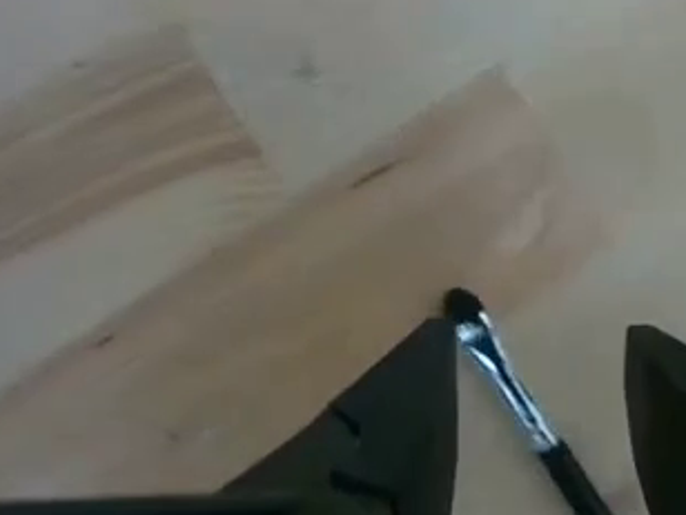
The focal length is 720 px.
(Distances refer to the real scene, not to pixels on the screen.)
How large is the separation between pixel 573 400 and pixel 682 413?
71 mm

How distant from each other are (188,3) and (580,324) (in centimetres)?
10.0

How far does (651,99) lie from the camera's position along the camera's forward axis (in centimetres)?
14.0

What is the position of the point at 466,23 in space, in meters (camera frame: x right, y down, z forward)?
(0.025, -0.047, 0.141)

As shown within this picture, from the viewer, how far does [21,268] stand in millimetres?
150

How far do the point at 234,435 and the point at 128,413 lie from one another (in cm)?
2.1

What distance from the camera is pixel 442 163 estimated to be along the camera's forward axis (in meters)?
0.14

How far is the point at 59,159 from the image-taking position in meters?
0.15

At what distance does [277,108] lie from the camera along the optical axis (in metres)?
0.14

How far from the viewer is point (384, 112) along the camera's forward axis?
0.471 ft

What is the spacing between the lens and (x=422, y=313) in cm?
14.6

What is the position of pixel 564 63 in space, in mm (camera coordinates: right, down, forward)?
(45, -40, 141)

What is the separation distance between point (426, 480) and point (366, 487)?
20mm

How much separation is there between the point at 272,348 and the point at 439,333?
56 mm

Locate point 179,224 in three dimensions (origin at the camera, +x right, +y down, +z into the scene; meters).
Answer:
(-0.031, -0.007, 0.148)

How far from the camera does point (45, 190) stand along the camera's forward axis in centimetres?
14.9

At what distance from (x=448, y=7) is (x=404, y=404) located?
0.304ft

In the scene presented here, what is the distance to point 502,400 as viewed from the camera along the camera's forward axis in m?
0.15
